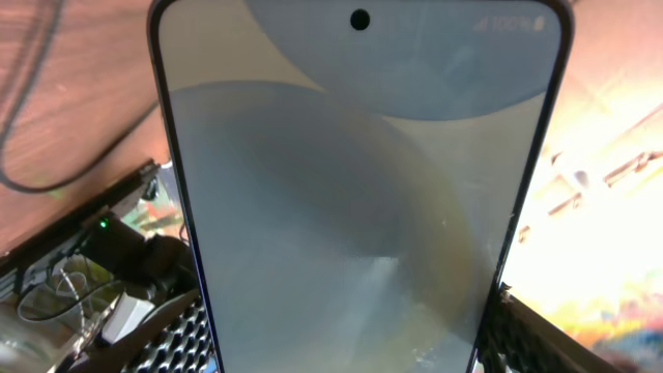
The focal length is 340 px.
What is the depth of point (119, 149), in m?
0.439
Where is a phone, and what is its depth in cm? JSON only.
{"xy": [357, 109], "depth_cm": 6.7}
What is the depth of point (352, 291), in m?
0.086
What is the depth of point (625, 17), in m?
0.680
